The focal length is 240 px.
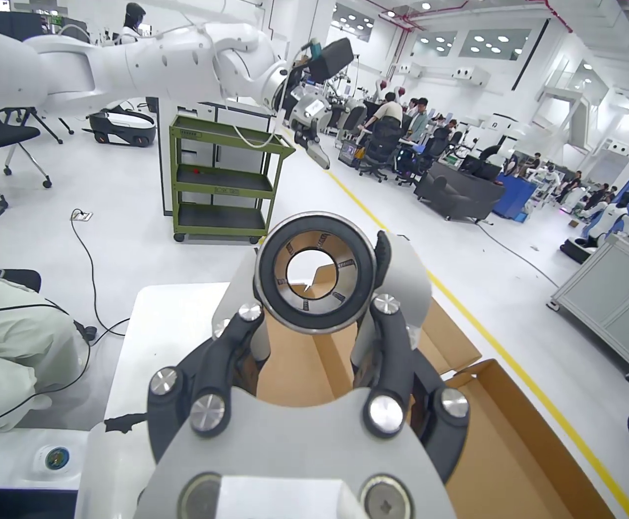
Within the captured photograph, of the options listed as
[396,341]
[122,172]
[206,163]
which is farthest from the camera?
[122,172]

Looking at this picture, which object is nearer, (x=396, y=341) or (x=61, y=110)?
(x=396, y=341)

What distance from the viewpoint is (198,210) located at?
1.676 meters

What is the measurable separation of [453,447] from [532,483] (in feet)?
1.389

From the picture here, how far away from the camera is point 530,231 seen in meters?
3.511

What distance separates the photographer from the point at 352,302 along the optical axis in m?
0.098

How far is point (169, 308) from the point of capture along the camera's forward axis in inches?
22.12

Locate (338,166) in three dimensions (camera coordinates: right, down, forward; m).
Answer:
(0.356, -1.470, 3.683)

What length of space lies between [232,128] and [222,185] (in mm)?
374

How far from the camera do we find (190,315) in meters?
0.564

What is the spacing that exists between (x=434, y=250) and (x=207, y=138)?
7.015 ft

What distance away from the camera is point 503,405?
0.344 metres

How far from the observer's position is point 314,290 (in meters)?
0.623

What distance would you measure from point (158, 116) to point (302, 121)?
1.483 m

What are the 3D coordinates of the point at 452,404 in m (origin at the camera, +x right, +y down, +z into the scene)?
(0.040, 0.042, 0.068)

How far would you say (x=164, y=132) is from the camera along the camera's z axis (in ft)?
4.568

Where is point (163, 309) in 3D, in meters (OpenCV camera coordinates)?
(-0.368, 0.121, 0.556)

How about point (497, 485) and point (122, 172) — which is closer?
point (497, 485)

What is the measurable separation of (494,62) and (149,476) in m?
7.060

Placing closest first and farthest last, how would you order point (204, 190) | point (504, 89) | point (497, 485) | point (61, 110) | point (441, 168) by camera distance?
point (497, 485), point (61, 110), point (204, 190), point (441, 168), point (504, 89)

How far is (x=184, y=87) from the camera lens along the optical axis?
14.67 inches

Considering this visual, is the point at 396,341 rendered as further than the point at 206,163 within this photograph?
No

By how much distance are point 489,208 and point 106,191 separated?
4109mm
